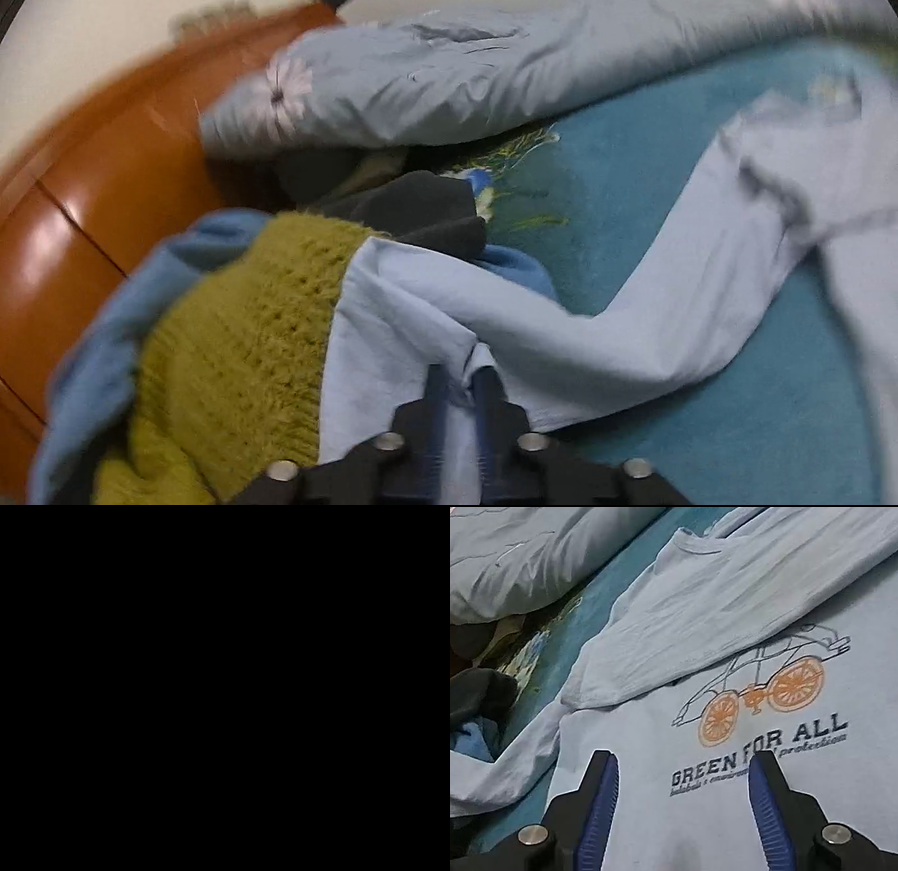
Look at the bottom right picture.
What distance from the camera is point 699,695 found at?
20.1 centimetres

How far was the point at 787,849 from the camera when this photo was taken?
7.9cm

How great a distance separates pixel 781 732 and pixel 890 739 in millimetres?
45

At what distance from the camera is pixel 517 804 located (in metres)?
0.32

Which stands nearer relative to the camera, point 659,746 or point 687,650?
point 659,746

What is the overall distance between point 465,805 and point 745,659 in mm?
300

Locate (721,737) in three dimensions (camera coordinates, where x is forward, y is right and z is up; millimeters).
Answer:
(171, 21, -21)

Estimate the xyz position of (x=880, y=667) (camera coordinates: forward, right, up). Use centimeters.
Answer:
(12.3, 7.2, 0.7)

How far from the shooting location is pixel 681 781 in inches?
6.88

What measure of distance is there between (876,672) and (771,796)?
6.3cm

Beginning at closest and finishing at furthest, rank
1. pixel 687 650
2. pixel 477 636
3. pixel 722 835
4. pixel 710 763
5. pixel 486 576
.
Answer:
pixel 722 835 → pixel 710 763 → pixel 687 650 → pixel 486 576 → pixel 477 636

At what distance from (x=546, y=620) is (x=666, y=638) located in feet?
1.57

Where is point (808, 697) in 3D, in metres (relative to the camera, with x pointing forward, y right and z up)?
(0.144, 0.051, -0.004)

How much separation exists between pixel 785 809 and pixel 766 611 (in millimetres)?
125

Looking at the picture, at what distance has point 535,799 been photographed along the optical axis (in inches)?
11.82

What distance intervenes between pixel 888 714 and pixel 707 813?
0.08m

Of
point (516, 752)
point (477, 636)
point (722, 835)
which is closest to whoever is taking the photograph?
point (722, 835)

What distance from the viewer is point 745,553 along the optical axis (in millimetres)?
244

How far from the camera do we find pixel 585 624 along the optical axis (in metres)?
0.47

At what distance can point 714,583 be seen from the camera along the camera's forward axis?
256 millimetres

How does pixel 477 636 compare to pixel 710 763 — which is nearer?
pixel 710 763

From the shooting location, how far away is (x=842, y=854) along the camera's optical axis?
0.07 metres

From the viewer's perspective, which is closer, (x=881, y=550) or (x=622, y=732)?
(x=881, y=550)
